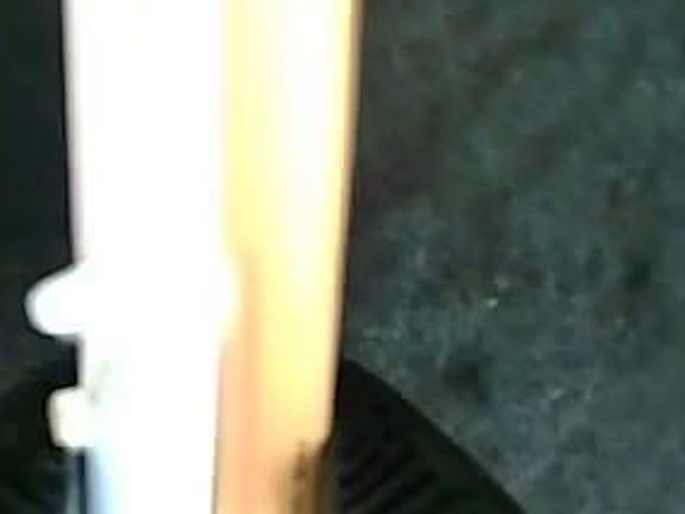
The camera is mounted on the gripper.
farther from camera: the spot at (623,390) or the spot at (294,207)? Tell me briefly.
That's the spot at (623,390).
the spot at (143,186) vs the spot at (489,85), which is further away
Tell me briefly.
It's the spot at (489,85).
Which is closest to the camera between the spot at (265,159) and the spot at (618,238)? Tell me briefly.
Going with the spot at (265,159).
